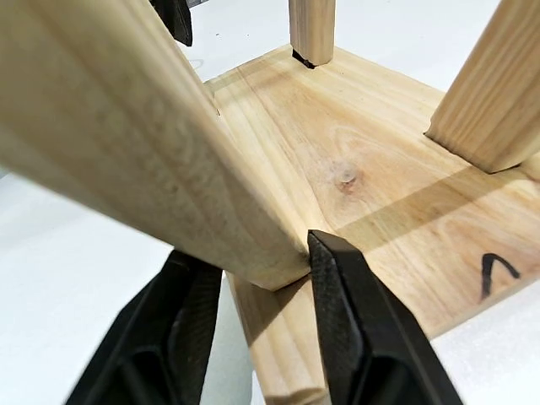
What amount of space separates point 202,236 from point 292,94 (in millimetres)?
181

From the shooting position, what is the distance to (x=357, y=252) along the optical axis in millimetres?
69

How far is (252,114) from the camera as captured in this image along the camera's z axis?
0.201 meters

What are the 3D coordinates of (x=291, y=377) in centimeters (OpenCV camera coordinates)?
(0.7, 5.1, 8.2)

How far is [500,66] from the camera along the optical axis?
0.322 ft

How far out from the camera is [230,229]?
6.4cm

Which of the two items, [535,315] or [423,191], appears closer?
[535,315]

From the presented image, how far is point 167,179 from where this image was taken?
5.4 centimetres

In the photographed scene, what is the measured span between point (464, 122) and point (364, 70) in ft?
0.379

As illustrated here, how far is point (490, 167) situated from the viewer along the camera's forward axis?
0.372 ft

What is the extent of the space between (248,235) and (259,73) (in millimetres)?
226

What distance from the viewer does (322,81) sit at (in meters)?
0.209

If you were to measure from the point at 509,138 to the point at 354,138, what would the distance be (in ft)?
0.223

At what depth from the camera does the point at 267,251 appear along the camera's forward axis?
0.077 metres

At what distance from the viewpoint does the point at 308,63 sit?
0.756 feet

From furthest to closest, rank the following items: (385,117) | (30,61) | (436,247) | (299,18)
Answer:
(299,18), (385,117), (436,247), (30,61)

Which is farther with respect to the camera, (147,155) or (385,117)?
(385,117)

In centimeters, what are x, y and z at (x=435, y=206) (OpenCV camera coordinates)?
(7.1, -0.5, 10.9)

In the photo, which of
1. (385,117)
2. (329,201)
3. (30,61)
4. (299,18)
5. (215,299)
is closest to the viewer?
(30,61)

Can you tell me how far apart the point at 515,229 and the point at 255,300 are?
0.101 meters

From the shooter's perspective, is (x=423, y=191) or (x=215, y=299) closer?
(x=215, y=299)

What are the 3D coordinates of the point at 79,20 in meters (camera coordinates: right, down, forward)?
(-0.025, -0.027, 0.034)
